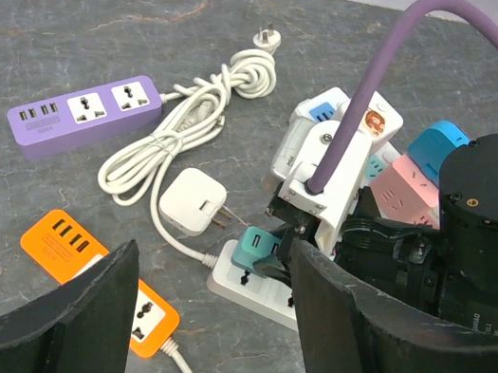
1. Is the purple power strip @ [62, 122] too wide for gripper fingers that max out at 3 cm? (yes/no)
yes
2. If we moved the purple power strip @ [62, 122] instead of the camera, which way sideways would it need to go to be horizontally centred in the photo?
right
3. Is it left or right that the orange power strip @ [59, 244] needs to move in order to be horizontally centred in the image?
right
